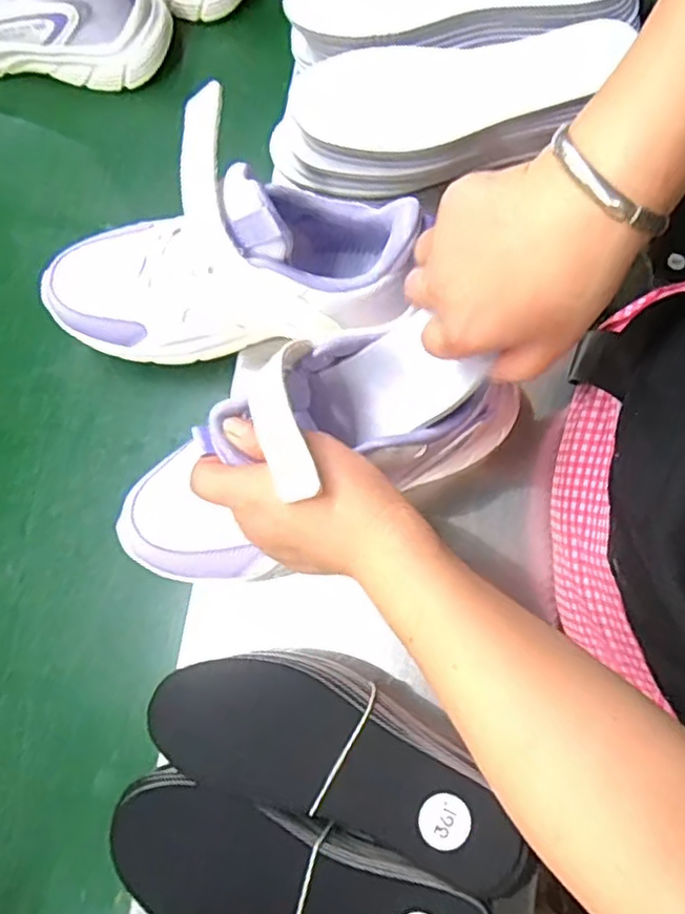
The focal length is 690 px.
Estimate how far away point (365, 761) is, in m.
0.37
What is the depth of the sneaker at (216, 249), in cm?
43.0
